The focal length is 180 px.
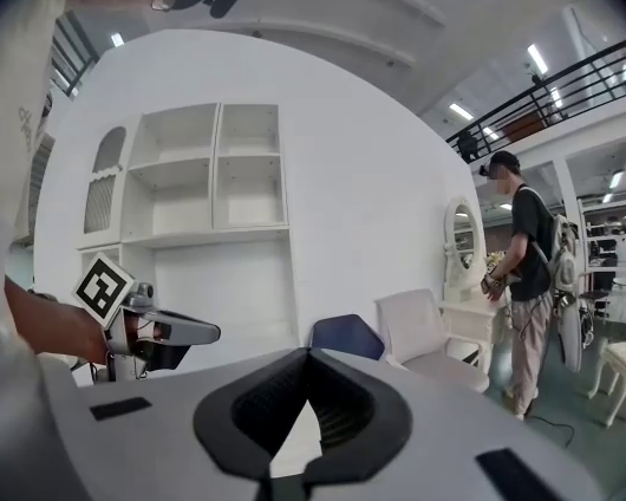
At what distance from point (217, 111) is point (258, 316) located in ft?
3.313

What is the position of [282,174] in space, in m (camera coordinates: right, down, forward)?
(-0.123, -0.314, 0.703)

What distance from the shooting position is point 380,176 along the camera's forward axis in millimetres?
1111

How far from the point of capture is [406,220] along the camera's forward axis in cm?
113.8

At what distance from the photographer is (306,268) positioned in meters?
0.930

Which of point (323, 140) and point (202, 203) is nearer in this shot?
point (202, 203)

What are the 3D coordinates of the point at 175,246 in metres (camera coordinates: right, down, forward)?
(-0.689, -0.030, 0.768)

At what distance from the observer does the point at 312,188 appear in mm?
975

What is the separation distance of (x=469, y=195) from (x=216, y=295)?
7.431ft

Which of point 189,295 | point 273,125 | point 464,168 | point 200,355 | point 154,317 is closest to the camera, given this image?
point 154,317

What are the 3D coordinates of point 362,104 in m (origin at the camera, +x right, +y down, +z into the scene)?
(0.375, -1.134, 1.157)

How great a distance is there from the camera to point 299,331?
0.665 meters

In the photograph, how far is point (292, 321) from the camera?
2.889 ft

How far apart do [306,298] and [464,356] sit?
5.167ft

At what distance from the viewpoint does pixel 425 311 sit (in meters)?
1.035

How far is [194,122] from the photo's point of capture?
0.726 metres

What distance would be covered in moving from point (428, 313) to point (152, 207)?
5.786ft

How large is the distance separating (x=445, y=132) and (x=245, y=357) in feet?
21.198

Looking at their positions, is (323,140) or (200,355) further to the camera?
(323,140)

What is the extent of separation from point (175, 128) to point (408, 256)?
158.9 cm

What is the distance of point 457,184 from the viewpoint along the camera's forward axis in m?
1.371

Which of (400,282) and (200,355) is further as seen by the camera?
(400,282)

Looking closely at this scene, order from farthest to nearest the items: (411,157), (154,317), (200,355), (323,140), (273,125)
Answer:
(411,157) → (323,140) → (273,125) → (200,355) → (154,317)
